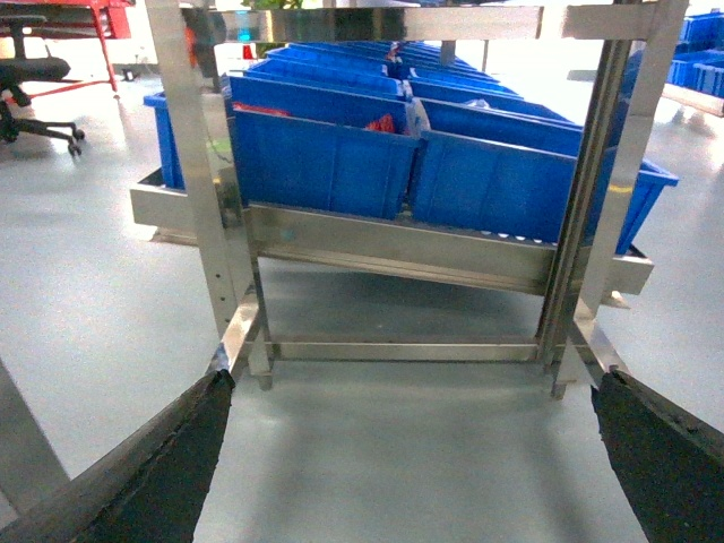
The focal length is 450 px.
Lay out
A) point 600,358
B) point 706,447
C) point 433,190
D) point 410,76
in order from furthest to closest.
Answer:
1. point 410,76
2. point 433,190
3. point 600,358
4. point 706,447

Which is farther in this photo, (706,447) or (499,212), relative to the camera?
(499,212)

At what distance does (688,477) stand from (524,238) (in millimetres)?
870

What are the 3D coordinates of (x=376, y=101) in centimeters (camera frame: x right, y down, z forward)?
(2.0, -42.5, 105.5)

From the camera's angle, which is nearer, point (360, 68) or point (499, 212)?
point (499, 212)

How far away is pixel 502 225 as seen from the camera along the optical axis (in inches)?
34.80

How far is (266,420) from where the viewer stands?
83.4cm

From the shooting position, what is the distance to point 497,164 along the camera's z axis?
2.664 ft

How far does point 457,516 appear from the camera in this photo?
68.1 centimetres

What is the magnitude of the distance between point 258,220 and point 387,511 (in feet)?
1.757

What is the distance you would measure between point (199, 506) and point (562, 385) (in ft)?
2.885

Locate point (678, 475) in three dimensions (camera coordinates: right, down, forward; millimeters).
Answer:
(51, 32, 74)

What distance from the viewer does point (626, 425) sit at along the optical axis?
8.7cm

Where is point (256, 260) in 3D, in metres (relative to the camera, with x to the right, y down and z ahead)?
(-0.188, -0.037, 0.764)

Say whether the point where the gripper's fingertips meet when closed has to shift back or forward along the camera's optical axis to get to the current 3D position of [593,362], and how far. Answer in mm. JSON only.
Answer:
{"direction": "forward", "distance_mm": 588}

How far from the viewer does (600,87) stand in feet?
2.199

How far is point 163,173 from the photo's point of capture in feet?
2.821

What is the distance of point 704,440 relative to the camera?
7.3 centimetres

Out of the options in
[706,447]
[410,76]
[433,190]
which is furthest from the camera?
[410,76]

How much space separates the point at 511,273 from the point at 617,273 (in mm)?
195

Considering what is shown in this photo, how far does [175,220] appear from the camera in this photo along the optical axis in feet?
2.707

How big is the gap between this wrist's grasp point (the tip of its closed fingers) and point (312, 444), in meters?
0.744

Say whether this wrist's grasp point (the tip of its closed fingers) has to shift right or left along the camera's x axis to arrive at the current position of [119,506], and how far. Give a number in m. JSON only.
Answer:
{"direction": "left", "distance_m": 0.046}

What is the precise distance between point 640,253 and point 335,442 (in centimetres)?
68.2

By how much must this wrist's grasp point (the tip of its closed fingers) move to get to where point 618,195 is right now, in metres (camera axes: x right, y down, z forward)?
(0.365, -0.154, 0.568)

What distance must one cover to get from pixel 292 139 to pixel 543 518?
2.408ft

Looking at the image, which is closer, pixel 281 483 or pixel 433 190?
pixel 281 483
